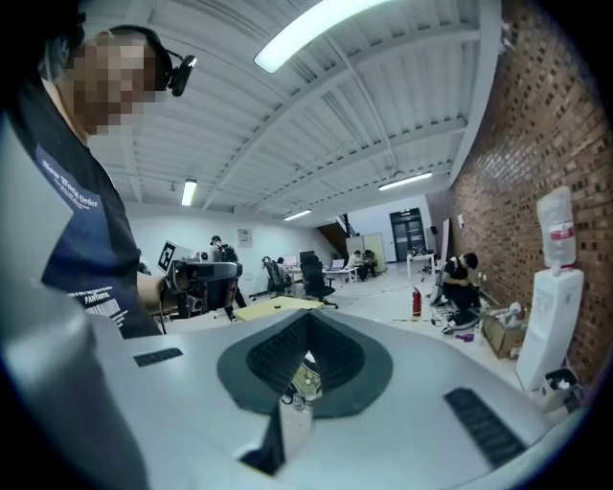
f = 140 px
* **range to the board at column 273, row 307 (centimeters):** 131
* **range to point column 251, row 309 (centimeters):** 128
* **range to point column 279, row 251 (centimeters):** 552
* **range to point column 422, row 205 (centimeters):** 522
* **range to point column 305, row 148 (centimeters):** 229
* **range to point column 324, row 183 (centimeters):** 368
